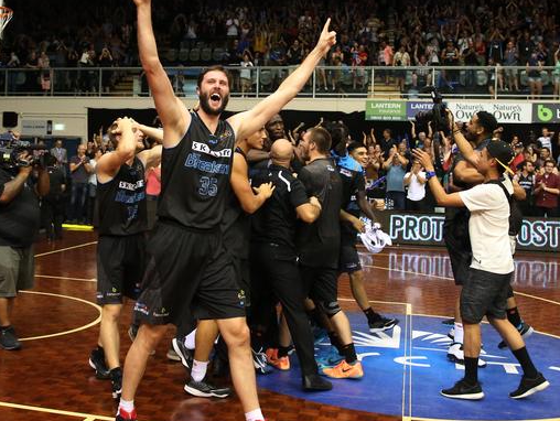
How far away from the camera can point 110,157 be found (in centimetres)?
526

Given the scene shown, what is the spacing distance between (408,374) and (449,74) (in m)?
14.2

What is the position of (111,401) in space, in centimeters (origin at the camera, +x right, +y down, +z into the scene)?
(-125, 142, 518)

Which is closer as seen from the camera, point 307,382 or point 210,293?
point 210,293

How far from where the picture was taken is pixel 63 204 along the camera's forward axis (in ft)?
50.4

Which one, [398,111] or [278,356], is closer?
[278,356]

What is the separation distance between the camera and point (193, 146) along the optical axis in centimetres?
414

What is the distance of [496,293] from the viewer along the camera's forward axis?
5.46 m

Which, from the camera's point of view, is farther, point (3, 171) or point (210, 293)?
point (3, 171)

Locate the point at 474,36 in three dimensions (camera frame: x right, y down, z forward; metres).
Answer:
(6.13, -5.47, 21.81)

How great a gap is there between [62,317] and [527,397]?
504 centimetres

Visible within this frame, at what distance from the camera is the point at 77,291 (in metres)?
9.47

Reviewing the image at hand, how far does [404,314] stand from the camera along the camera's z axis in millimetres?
8532

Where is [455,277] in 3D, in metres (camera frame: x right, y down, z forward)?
(1.75, 0.67, 6.92)

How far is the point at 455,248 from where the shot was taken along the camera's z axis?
6.79m

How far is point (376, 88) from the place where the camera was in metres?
19.3

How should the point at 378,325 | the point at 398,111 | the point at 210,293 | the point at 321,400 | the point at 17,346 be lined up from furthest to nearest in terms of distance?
the point at 398,111 > the point at 378,325 > the point at 17,346 > the point at 321,400 > the point at 210,293

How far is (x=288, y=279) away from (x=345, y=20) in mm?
20945

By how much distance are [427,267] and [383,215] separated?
11.7 feet

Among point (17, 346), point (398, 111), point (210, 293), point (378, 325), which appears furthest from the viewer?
point (398, 111)

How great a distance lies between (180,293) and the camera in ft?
13.8

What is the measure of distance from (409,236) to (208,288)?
12248 millimetres

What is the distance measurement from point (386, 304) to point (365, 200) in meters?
2.39
